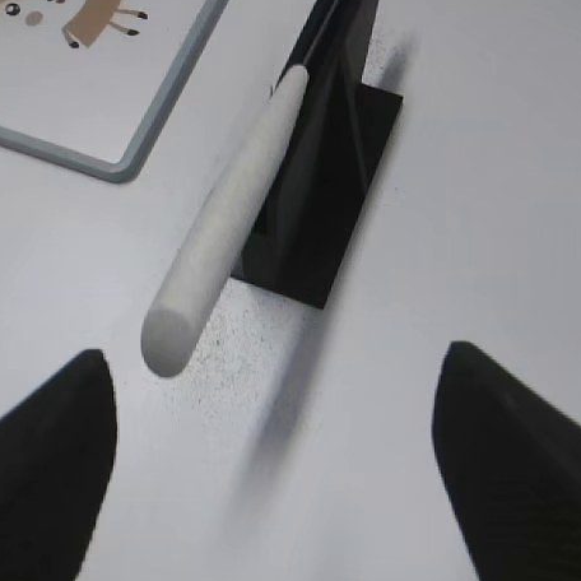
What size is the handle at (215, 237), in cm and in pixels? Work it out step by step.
True size ≈ 13.1 cm
Endpoints: (153, 369), (297, 65)
Apparent size = √((297 − 153)² + (369 − 65)²) = 336 px
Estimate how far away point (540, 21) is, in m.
0.436
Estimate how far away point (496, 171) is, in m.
0.392
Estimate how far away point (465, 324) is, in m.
0.355
